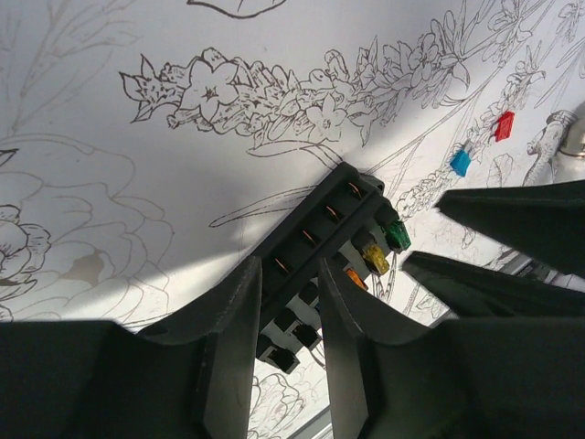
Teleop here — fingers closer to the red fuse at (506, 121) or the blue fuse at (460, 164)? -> the blue fuse
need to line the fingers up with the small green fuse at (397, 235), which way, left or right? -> right
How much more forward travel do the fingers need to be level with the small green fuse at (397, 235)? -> 20 mm
